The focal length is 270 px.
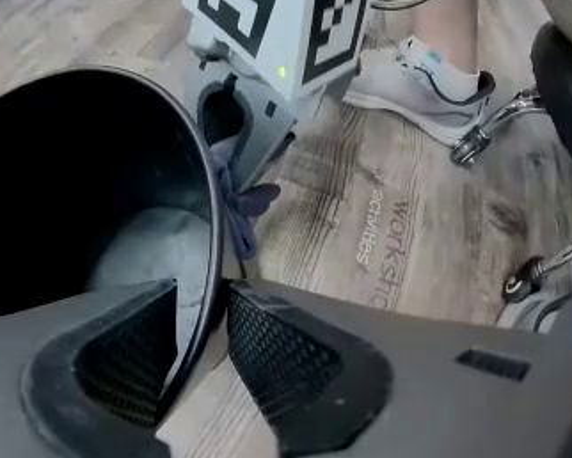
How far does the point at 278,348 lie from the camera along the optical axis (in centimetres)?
9.2

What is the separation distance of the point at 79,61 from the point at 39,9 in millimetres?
601

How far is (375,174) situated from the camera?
1.309ft

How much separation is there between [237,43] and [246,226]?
156 millimetres

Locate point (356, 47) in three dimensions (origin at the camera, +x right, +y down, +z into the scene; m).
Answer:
(0.046, -0.098, 0.132)

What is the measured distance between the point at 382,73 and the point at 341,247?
0.873 ft

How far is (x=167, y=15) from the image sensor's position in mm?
496

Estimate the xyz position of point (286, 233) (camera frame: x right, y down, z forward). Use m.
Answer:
(0.001, 0.006, 0.363)

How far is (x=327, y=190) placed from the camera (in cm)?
38.5

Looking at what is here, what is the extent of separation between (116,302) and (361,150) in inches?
15.66

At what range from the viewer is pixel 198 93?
0.602 ft

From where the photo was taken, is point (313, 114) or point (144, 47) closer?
point (313, 114)

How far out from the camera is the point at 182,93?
419 millimetres

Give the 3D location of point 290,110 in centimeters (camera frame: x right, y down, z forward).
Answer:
(0.5, -7.2, 15.8)

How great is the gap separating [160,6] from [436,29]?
0.678 m

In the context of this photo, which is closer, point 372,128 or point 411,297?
point 411,297

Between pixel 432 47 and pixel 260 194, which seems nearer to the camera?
pixel 260 194

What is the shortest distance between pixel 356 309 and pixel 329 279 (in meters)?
0.261

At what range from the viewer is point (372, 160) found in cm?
40.6

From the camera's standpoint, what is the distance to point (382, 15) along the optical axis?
1.764ft

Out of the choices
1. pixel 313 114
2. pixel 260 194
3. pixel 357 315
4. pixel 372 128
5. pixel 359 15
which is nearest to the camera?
pixel 357 315

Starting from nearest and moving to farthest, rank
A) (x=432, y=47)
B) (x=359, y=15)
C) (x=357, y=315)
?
(x=357, y=315) < (x=359, y=15) < (x=432, y=47)

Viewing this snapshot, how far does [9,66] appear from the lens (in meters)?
0.414
